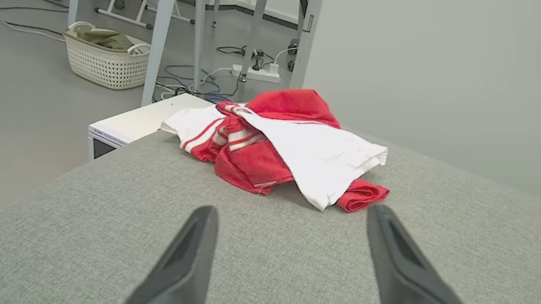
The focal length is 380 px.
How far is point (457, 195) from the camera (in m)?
0.424
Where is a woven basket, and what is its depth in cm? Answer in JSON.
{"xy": [106, 58], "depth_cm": 130.4}
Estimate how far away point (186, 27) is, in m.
2.357
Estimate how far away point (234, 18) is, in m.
2.819
